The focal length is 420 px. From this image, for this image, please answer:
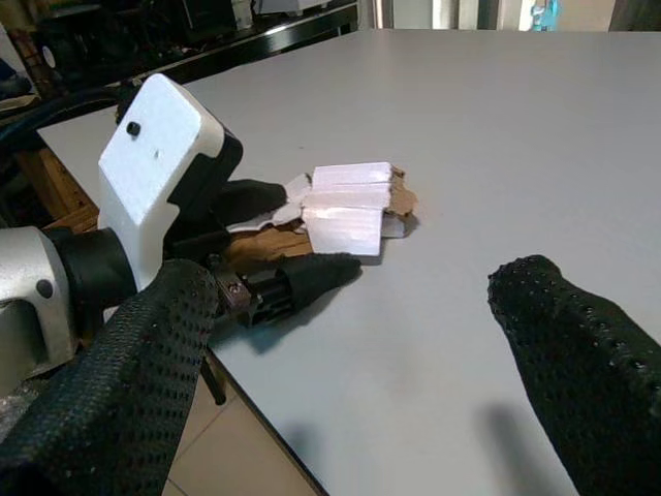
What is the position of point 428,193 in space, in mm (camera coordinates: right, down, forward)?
(71, -37, 303)

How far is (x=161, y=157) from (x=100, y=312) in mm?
72

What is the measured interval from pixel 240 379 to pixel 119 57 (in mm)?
1086

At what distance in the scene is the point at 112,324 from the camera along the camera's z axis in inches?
2.81

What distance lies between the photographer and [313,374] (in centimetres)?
19.1

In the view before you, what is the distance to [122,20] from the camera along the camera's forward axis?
1.05m

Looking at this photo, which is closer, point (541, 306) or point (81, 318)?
point (541, 306)

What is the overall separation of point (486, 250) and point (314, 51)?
676 mm

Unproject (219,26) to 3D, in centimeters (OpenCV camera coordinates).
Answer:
(-28.3, -56.1, 107.0)

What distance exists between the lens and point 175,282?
0.08m

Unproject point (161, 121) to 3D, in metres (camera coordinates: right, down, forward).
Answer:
(-0.060, -0.044, 0.150)

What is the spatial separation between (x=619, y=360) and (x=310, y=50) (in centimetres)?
84.6

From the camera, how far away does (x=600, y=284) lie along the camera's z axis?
20.6cm

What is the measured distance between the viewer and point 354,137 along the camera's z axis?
0.41 meters

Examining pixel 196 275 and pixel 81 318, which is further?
pixel 81 318

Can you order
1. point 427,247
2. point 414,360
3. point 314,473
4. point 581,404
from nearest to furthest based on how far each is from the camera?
point 581,404, point 314,473, point 414,360, point 427,247

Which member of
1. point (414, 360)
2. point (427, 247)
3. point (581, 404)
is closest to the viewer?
point (581, 404)

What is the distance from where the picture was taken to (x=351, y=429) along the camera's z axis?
16.7cm

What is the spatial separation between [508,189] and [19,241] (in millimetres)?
277

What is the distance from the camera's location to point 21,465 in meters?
0.05

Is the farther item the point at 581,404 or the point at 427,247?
the point at 427,247

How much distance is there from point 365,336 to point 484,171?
18.1 cm

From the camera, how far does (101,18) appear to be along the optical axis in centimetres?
100.5
